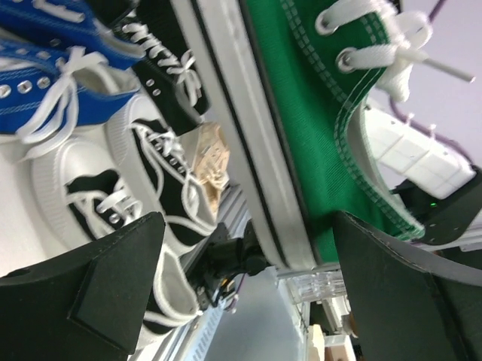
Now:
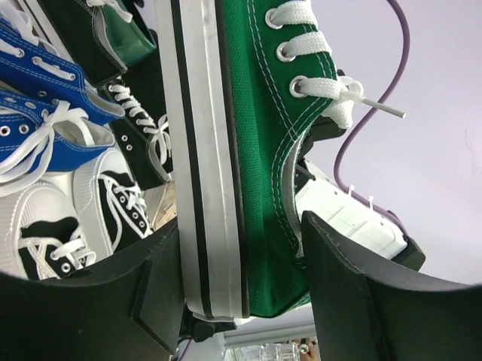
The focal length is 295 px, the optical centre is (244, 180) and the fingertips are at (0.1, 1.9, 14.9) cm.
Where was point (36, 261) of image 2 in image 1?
[84, 215]
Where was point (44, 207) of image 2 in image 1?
[83, 162]
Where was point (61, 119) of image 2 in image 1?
[78, 67]
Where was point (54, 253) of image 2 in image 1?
[100, 206]
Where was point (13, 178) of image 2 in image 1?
[47, 136]
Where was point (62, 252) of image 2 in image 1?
[108, 204]
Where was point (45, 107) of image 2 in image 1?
[60, 56]
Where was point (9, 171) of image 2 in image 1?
[39, 129]
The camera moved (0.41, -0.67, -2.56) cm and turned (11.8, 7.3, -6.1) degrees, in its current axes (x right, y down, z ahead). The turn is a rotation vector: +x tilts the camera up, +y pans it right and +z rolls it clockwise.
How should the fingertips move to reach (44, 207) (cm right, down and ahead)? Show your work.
Match in image 1: (83, 162)
Lens distortion: small
Corrected for the turn = (83, 162) rotated by (-11.8, -7.3, 6.1) degrees = (30, 203)
Disparity in x = 30 - 44 = -14 px
Pixels from centre = 30 - 244 = -214 px
Depth = (focal length × move right - pixels from centre × move ahead) / disparity = (295 × 0.41 - (-214) × (-2.56)) / (-14) = (120.95 - 547.84) / (-14) = -426.89 / (-14) = 30.5 cm
Right of the camera ≈ -21.0 cm
Down from the camera ≈ 2.8 cm
From the fingertips = (right, down, depth) - fingertips = (-21.0, 2.8, 30.5) - (0.1, 1.9, 14.9) = (-21.1, 0.9, 15.6) cm
Would closing now pinch that exact spot? no
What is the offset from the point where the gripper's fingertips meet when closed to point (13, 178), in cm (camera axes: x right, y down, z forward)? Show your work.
Match in image 1: (47, 136)
Lens distortion: small
Corrected for the turn = (47, 136) rotated by (-11.8, -7.3, 6.1) degrees = (-5, 171)
Disparity in x = -5 - 13 = -18 px
Pixels from centre = -5 - 244 = -249 px
Depth = (focal length × move right - pixels from centre × move ahead) / disparity = (295 × 0.41 - (-249) × (-2.56)) / (-18) = (120.95 - 637.44) / (-18) = -516.49 / (-18) = 28.7 cm
Right of the camera ≈ -22.8 cm
Down from the camera ≈ -0.2 cm
From the fingertips = (right, down, depth) - fingertips = (-22.8, -0.2, 28.7) - (0.1, 1.9, 14.9) = (-22.9, -2.1, 13.8) cm
Would closing now pinch that exact spot? no
